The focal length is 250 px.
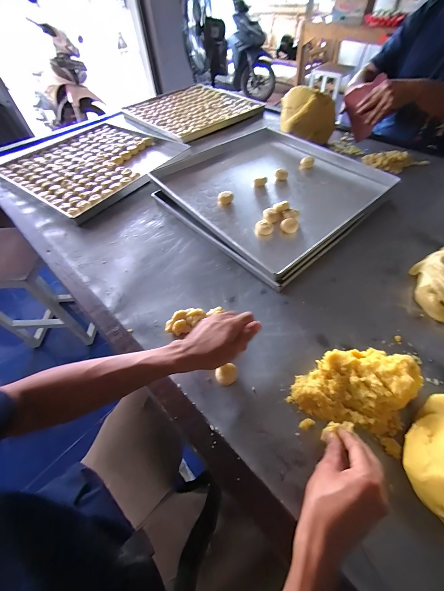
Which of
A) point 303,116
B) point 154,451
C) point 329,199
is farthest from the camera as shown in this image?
point 303,116

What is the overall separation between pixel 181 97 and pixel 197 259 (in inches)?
43.62

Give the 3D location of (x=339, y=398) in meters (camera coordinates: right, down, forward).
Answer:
(0.180, 0.157, 0.388)

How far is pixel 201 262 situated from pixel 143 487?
455 mm

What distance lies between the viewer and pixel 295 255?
1.730 feet

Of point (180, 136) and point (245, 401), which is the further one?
point (180, 136)

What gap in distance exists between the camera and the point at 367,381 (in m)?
0.37

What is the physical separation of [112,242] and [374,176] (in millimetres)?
761

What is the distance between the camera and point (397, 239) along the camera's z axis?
59.5 cm

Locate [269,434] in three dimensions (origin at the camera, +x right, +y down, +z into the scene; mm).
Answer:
(73, 211, 394)

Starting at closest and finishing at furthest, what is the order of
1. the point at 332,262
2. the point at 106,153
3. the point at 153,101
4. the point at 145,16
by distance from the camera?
the point at 332,262 → the point at 106,153 → the point at 153,101 → the point at 145,16

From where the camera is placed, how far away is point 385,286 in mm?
539

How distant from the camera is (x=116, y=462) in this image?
49.3cm

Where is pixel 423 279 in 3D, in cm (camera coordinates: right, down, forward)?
(41.4, -3.3, 50.6)

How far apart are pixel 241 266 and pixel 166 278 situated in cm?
17.9

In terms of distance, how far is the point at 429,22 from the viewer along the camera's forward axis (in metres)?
0.83

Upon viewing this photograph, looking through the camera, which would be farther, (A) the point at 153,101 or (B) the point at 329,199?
(A) the point at 153,101

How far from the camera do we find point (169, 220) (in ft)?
2.38

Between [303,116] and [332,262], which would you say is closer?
[332,262]

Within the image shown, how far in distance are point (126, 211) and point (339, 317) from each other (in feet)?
2.16

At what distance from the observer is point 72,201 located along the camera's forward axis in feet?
2.51

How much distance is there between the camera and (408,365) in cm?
33.9

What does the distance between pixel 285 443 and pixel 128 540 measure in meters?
0.25
